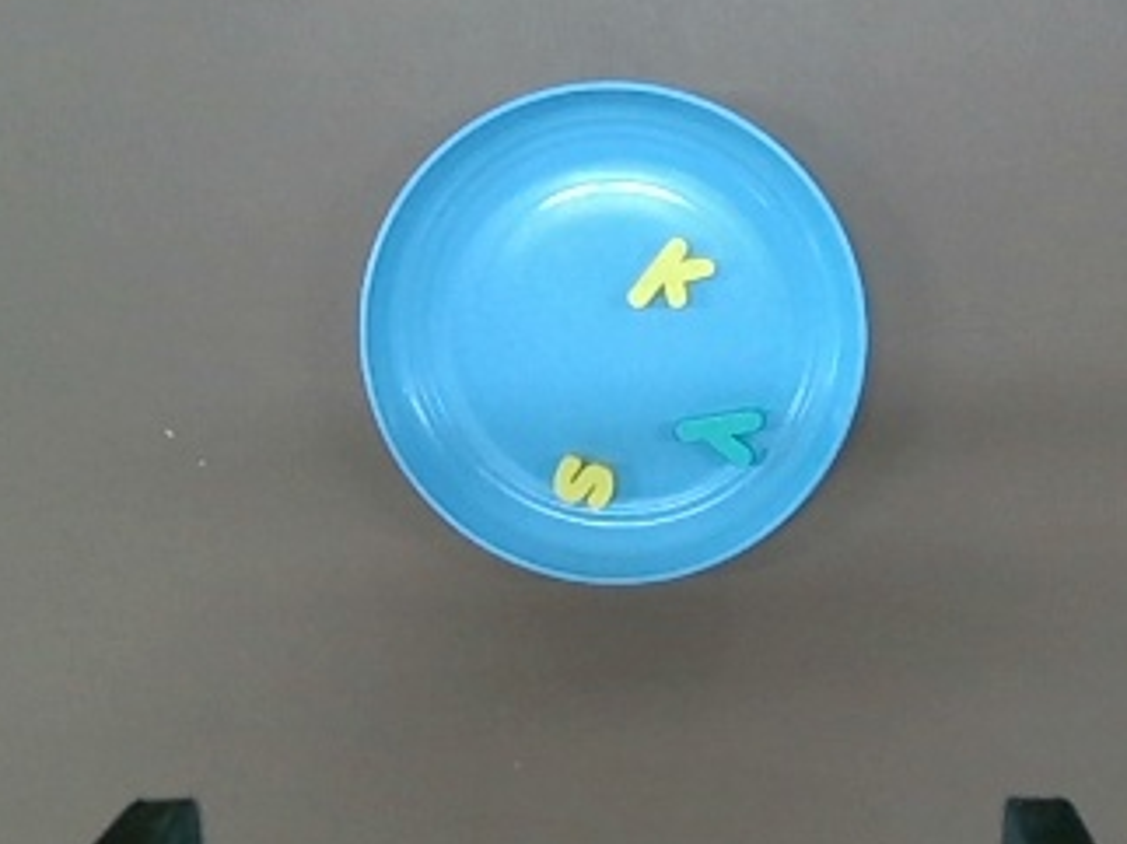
Query: Tell me the distance from the viewpoint to the blue plate located at (617, 316). [centimeters]
Result: ~54.5 cm
Query: Quick check: the blue plate located at (617, 316) wider than 50 cm?
Result: no
